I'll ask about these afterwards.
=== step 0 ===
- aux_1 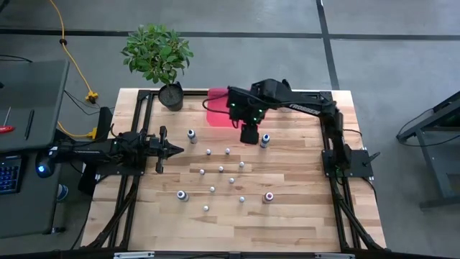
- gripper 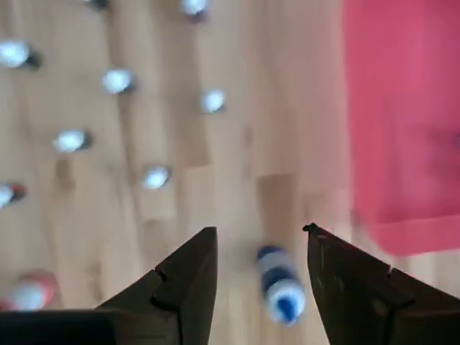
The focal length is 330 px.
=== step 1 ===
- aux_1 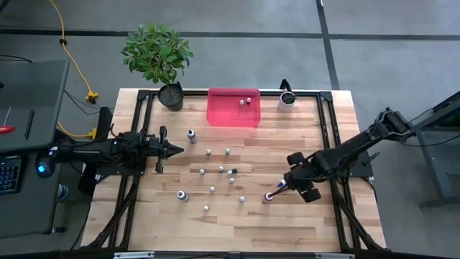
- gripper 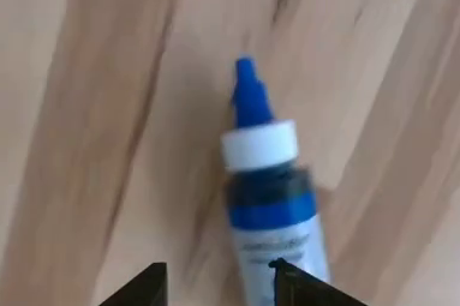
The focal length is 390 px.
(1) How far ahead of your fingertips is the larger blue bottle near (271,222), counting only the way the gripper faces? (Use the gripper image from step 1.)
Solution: 3.4 centimeters
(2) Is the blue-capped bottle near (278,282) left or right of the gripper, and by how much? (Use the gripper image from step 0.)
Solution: 2.5 centimeters to the right
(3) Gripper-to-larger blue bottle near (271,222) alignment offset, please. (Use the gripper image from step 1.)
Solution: 2.0 centimeters to the right, 0.3 centimeters up
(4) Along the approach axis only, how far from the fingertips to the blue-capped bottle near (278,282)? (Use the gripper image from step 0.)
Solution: 12.2 centimeters
